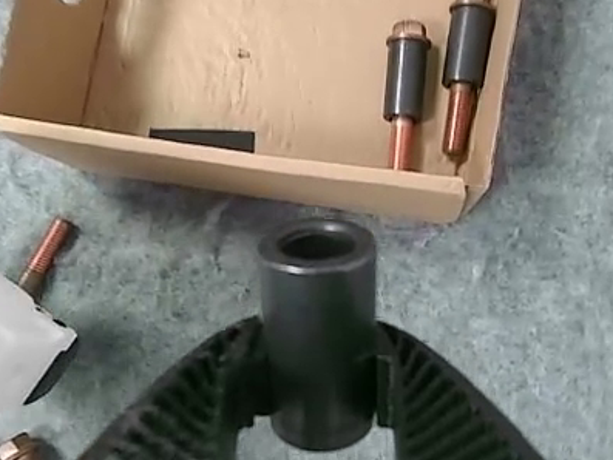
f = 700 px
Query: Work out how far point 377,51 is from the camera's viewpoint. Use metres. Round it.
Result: 0.33 m
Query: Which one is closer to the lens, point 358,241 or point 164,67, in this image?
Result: Point 358,241
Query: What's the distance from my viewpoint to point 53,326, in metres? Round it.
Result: 0.26 m
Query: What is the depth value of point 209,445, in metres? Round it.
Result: 0.10 m
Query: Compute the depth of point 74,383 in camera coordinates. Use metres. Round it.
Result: 0.33 m
